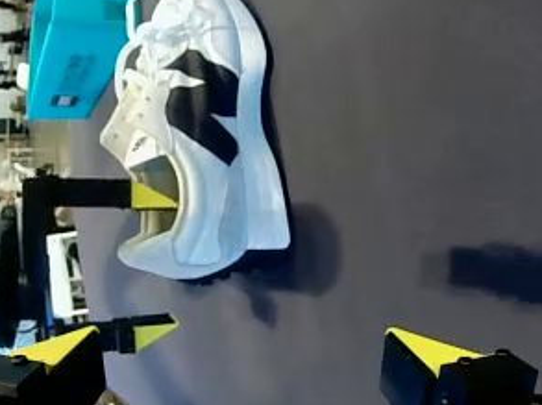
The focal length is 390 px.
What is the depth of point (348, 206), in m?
0.258
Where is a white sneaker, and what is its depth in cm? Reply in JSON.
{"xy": [184, 132], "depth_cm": 27.6}
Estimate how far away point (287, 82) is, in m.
0.299
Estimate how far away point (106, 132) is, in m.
0.310
